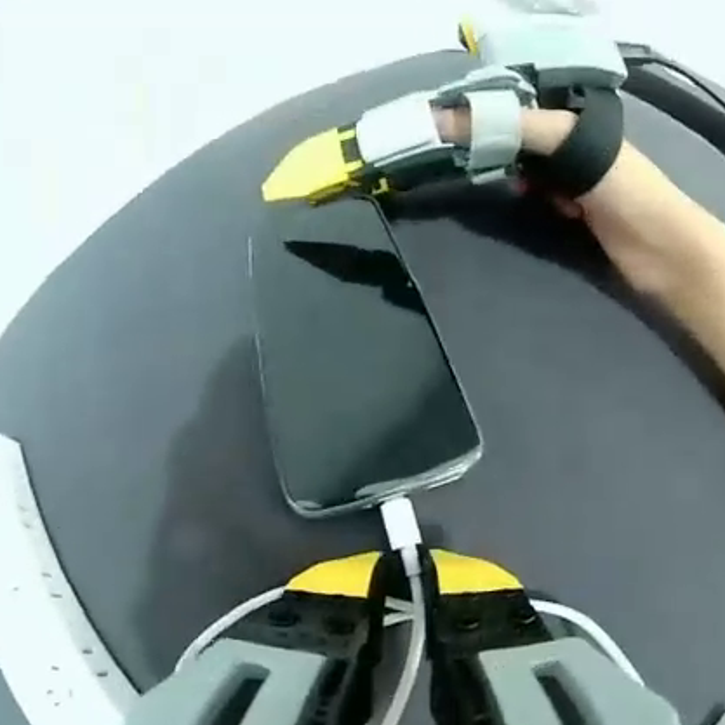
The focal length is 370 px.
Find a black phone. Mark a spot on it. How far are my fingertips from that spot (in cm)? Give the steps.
Where the fingertips would meet: at (391, 533), depth ≈ 12.4 cm
Black phone: at (367, 411), depth ≈ 14.5 cm
Ahead = object depth − fingertip depth = 14.5 − 12.4 = 2.1 cm
Right of the fingertips ≈ -1.0 cm
Down from the fingertips ≈ -4.3 cm
Straight-line distance = √(ahead² + right² + down²) = √(2.1² + (-1.0)² + (-4.3)²) = 4.9 cm
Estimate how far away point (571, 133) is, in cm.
10.5
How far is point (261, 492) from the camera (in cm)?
13.9
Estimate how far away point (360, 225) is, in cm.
19.5
